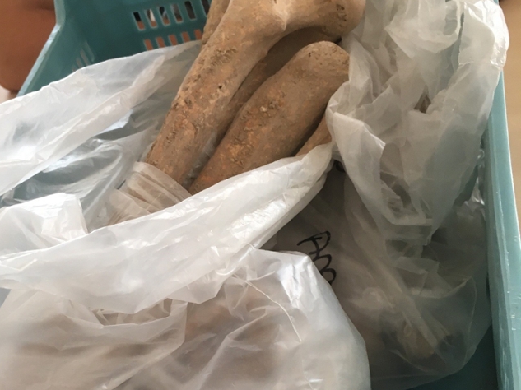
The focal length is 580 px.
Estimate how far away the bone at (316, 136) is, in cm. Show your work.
Opposite edges: (324, 116), (295, 156)
Actual size ≈ 3.7 cm
Size in the image = √((324 - 295)² + (156 - 116)²) = 49 px
Distance from the camera = focal length × actual size / size in the image = 580 × 3.7 / 49 = 43.8 cm
